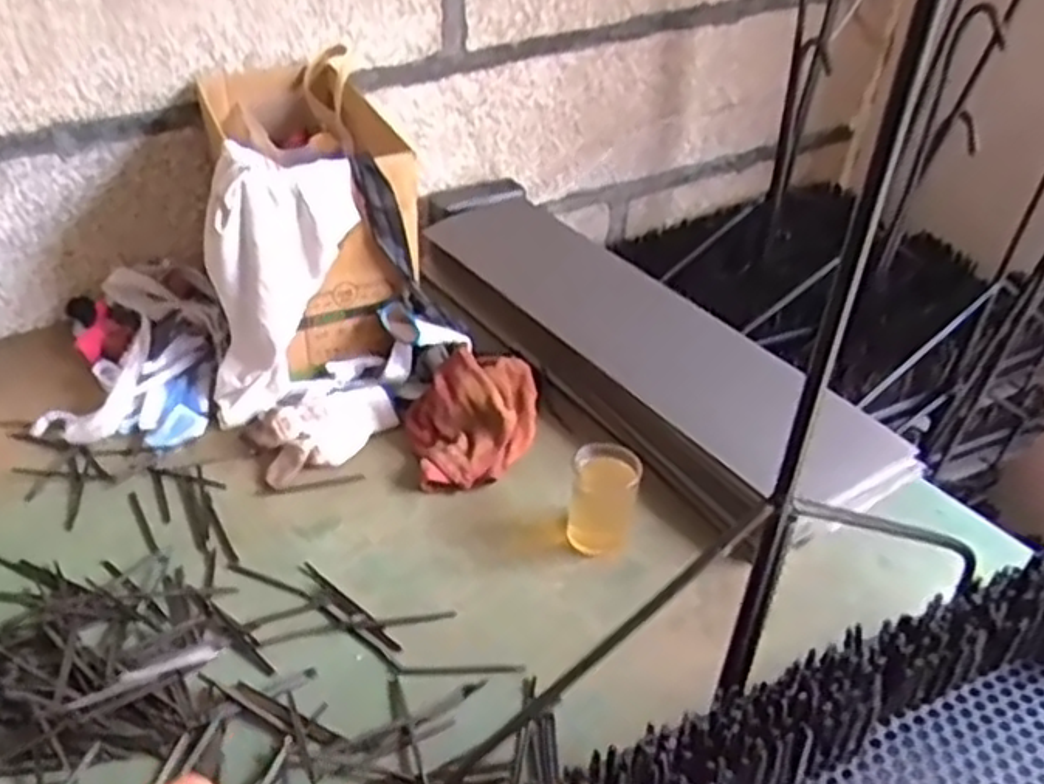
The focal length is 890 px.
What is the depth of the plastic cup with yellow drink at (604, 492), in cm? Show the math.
Opposite edges: (610, 444), (597, 557)
Physical size ≈ 9.9 cm
Size in the image = √((610 - 597)² + (557 - 444)²) = 114 px
Depth = focal length · physical size / size in the image = 890 · 9.9 / 114 = 77.3 cm
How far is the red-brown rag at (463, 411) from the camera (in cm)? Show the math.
Opposite edges: (463, 347), (463, 490)
Physical size ≈ 14.1 cm
Size in the image = 490 - 347 = 143 px
Depth = focal length · physical size / size in the image = 890 · 14.1 / 143 = 87.8 cm
